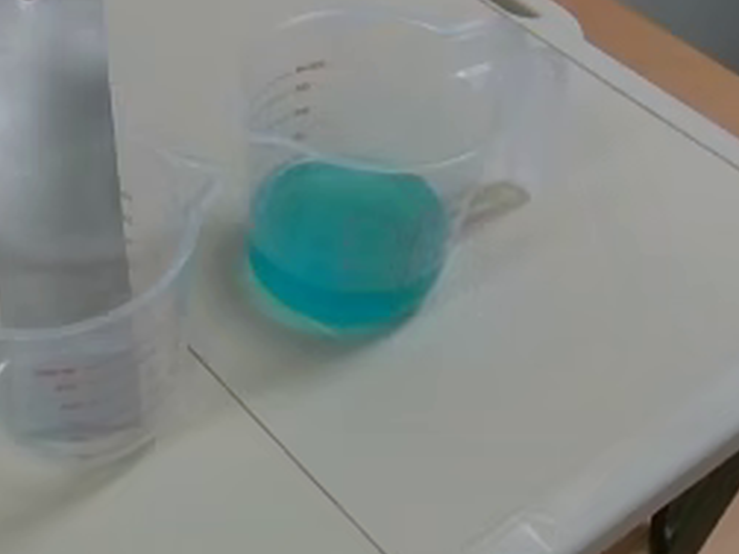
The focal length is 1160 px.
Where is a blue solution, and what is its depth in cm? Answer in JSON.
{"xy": [347, 241], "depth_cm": 40.7}
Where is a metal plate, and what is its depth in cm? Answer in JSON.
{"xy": [51, 189], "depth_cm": 37.2}
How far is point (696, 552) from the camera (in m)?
0.621
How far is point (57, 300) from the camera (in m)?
0.384
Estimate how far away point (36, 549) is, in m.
0.371
